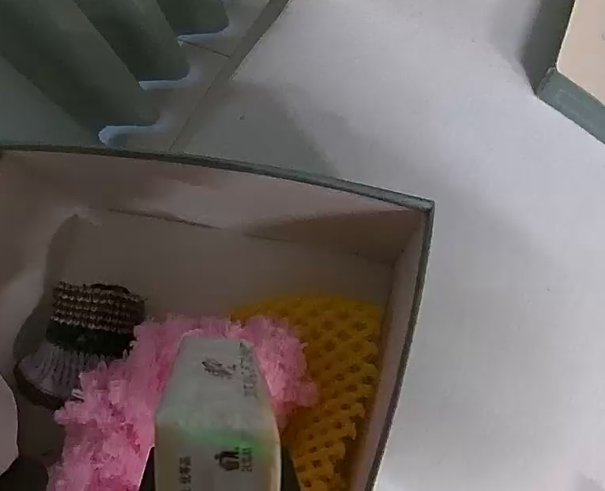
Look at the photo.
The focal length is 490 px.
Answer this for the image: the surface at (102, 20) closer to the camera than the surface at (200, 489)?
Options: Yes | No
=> No
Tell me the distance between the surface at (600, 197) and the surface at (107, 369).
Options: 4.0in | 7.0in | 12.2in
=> 12.2in
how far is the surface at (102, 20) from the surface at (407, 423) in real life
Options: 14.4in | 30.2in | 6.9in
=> 30.2in
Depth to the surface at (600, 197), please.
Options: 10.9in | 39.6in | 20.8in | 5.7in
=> 10.9in
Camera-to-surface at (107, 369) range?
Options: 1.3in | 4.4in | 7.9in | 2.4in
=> 7.9in
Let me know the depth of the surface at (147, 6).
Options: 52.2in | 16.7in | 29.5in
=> 29.5in
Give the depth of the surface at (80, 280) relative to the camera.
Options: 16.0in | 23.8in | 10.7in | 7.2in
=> 10.7in
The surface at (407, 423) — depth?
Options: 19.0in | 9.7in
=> 9.7in
